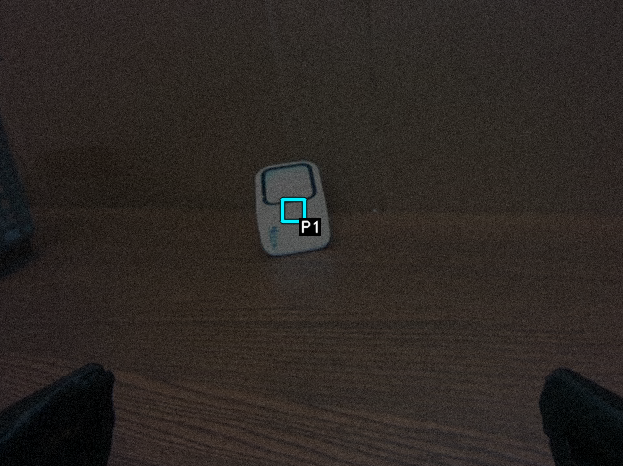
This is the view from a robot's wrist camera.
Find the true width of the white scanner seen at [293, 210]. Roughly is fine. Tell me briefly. The real-world width of the white scanner seen at [293, 210] is close to 0.09 metres.
